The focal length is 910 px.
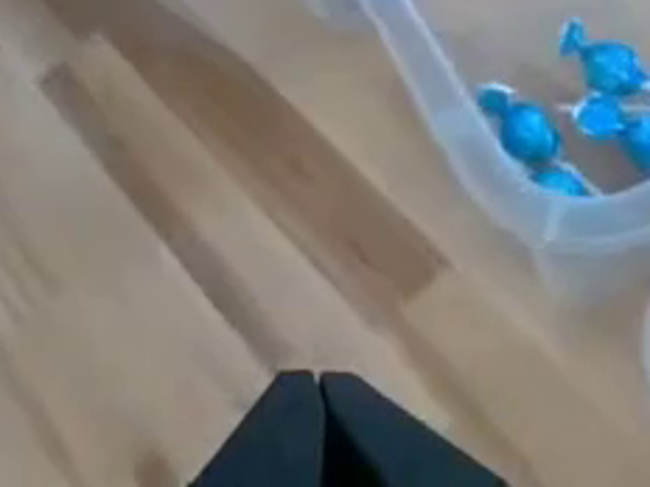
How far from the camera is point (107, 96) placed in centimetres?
46.0

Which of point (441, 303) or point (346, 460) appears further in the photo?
point (441, 303)

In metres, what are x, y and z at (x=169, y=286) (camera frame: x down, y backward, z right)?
(0.020, -0.409, -0.071)

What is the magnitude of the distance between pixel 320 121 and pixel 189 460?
16.4cm

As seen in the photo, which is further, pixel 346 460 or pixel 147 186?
pixel 147 186

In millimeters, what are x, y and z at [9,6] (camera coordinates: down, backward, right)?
(-134, -503, -180)

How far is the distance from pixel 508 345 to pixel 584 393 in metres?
0.033

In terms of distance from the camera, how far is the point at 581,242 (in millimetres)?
372

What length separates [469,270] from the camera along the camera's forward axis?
379 mm

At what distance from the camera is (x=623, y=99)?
0.387 metres

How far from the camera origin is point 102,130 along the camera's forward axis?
453 millimetres

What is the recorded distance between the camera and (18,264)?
1.425 feet

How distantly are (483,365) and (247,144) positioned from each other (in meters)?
0.151

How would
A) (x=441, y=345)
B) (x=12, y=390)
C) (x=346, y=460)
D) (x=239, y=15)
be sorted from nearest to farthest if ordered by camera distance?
1. (x=346, y=460)
2. (x=441, y=345)
3. (x=12, y=390)
4. (x=239, y=15)

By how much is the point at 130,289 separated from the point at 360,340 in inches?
4.37

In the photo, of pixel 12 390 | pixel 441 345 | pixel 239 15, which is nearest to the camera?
pixel 441 345

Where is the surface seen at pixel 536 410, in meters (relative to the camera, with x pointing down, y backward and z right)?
(0.063, -0.351, 0.079)

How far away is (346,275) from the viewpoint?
1.281 ft

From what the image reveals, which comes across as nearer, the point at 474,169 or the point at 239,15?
the point at 474,169

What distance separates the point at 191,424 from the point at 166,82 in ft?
0.576

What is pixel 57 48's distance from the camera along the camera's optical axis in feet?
1.580

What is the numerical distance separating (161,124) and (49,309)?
0.106 m

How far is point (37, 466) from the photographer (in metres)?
0.390
